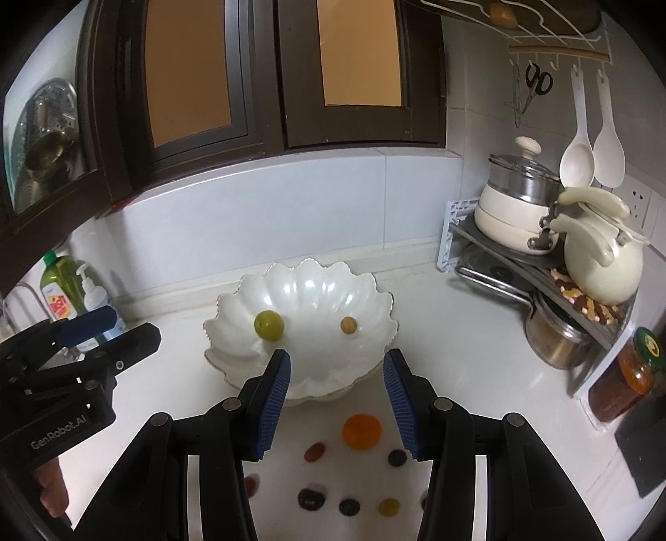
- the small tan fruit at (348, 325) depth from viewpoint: 0.398 m
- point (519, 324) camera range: 0.396 m
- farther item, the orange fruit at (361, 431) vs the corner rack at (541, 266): The corner rack
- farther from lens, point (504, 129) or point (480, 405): Point (504, 129)
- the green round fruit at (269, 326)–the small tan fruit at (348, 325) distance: 0.121 m
